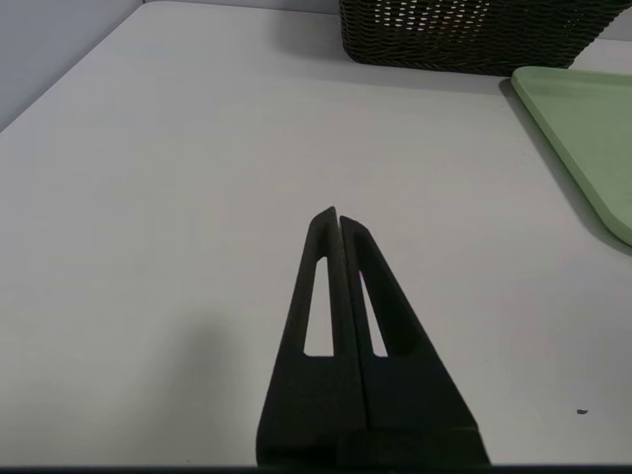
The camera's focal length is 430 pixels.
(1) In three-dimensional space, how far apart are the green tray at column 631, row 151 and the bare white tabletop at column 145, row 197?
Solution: About 38.1 cm.
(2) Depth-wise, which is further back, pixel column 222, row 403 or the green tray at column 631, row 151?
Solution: The green tray at column 631, row 151.
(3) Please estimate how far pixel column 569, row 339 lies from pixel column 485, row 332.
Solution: About 4.2 cm.
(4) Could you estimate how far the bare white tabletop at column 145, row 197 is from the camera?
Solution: About 26.8 cm.
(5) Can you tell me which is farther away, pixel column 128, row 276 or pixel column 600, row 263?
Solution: Pixel column 600, row 263.
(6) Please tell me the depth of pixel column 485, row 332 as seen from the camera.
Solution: About 21.4 cm.
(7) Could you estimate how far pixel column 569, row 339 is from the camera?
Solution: About 21.5 cm.
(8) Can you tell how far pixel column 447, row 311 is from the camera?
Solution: About 22.1 cm.
